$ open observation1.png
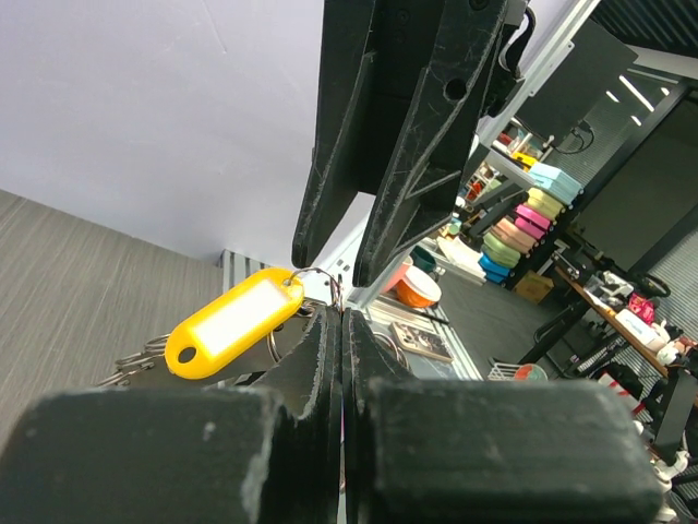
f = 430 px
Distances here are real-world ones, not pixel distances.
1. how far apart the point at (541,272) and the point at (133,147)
192.0 inches
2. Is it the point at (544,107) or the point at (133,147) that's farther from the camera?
The point at (544,107)
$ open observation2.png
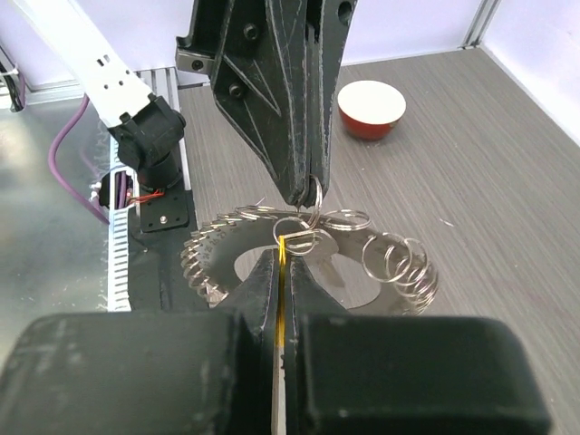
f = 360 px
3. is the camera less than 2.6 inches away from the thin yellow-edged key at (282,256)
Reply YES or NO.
NO
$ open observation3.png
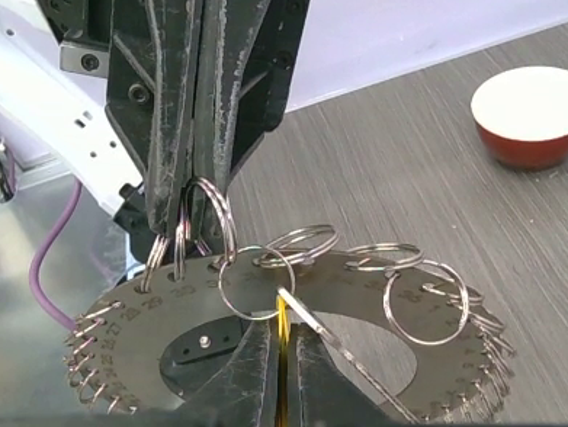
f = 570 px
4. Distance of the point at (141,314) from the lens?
6.3 inches
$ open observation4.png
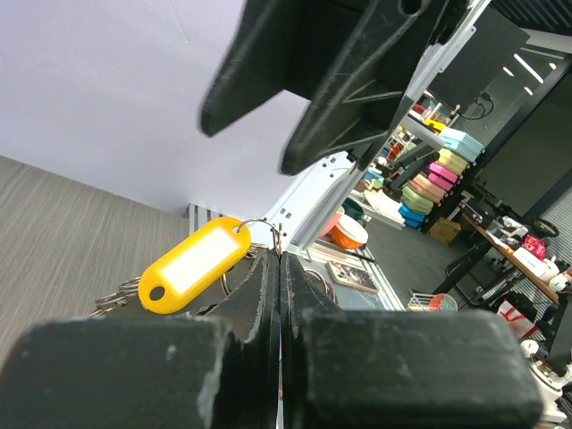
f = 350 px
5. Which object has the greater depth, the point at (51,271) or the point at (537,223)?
The point at (537,223)
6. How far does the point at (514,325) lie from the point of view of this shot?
129.8 inches
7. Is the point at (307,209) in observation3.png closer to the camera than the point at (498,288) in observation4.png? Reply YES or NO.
YES
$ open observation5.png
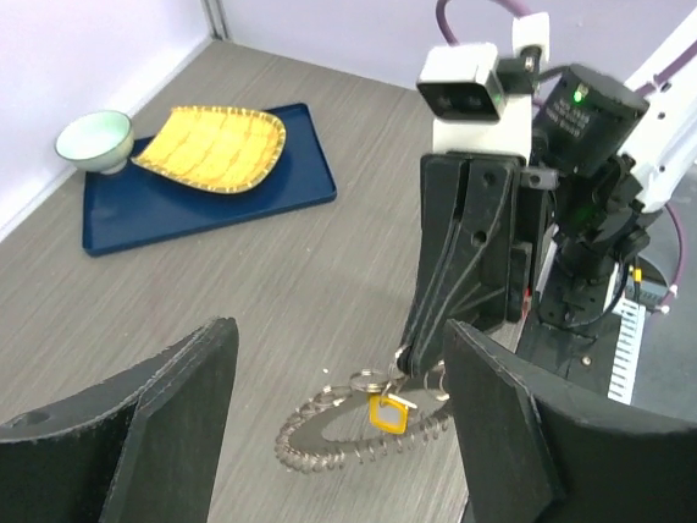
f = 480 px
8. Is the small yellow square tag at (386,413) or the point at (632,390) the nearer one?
The small yellow square tag at (386,413)
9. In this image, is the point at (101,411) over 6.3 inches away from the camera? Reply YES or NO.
NO
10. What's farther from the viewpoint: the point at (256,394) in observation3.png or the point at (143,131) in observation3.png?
The point at (143,131) in observation3.png
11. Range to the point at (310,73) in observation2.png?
5.7 inches
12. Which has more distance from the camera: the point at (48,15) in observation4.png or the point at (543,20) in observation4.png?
The point at (543,20) in observation4.png
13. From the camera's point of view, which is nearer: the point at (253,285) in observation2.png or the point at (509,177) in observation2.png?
The point at (253,285) in observation2.png
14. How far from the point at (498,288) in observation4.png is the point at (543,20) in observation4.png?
117.8 inches
